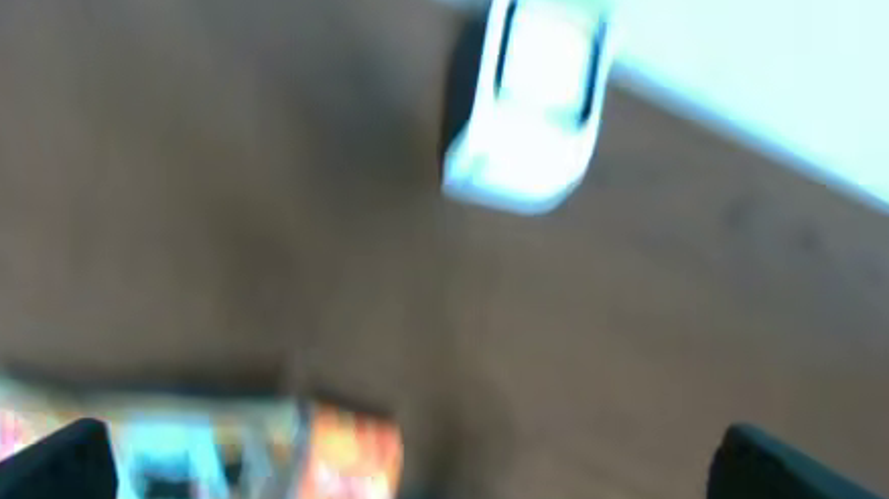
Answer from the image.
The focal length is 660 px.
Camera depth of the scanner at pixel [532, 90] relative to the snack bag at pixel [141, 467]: farther.
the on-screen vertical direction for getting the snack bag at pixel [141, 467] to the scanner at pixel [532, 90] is up
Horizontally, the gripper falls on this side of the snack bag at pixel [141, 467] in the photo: right
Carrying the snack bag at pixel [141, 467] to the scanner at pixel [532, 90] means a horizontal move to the right in the frame.
